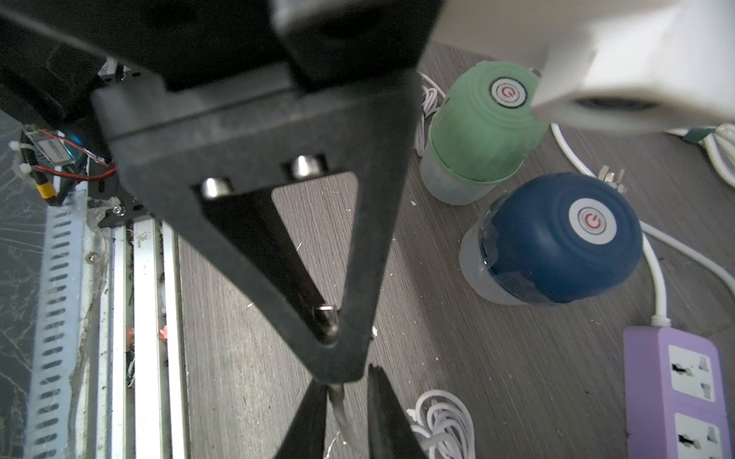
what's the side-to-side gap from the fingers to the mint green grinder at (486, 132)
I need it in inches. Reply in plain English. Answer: To be in line with the mint green grinder at (486, 132), the fingertips should slide 3.9 inches to the right.
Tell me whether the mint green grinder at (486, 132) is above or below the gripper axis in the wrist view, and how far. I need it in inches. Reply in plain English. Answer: The tool-frame vertical offset from the gripper line to the mint green grinder at (486, 132) comes out to 2.5 inches up.
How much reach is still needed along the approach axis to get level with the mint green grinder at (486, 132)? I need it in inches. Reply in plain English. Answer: The remaining forward travel before the fingers are even with the mint green grinder at (486, 132) is 5.7 inches.
